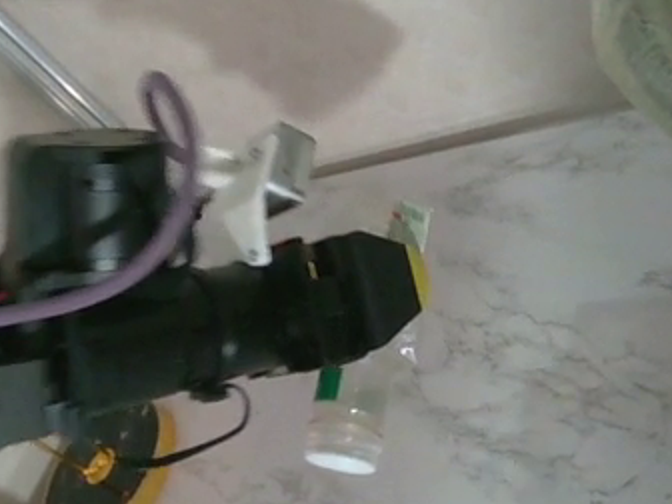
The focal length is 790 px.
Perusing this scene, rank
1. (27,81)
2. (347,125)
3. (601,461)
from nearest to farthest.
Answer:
(601,461), (347,125), (27,81)

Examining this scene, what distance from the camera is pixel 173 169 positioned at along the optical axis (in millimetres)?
336

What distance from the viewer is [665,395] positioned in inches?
18.69

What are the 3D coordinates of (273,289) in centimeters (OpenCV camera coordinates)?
(-3.1, 1.8, 38.4)

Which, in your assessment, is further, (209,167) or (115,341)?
(209,167)

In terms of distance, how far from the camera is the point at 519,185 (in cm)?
65.9

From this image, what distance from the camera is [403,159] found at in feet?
2.66

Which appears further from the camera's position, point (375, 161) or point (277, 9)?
point (375, 161)

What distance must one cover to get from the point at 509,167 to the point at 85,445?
1.578ft

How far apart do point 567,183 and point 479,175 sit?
0.298 feet

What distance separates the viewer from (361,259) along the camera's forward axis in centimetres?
39.1

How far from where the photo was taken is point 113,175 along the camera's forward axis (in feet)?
1.02

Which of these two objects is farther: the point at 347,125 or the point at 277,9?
the point at 347,125

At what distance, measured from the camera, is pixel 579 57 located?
0.64 m

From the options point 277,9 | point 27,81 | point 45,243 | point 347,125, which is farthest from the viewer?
point 27,81

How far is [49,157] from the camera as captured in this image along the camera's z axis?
0.31 metres

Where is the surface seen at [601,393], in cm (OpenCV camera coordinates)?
(16.4, 8.7, 50.0)

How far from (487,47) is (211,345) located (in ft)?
1.36

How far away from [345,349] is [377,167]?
0.44 meters

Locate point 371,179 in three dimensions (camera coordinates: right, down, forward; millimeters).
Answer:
(34, -74, 794)

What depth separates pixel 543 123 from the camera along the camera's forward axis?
0.70m

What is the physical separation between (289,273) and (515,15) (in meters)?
0.35

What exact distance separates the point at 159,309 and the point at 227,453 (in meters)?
0.36
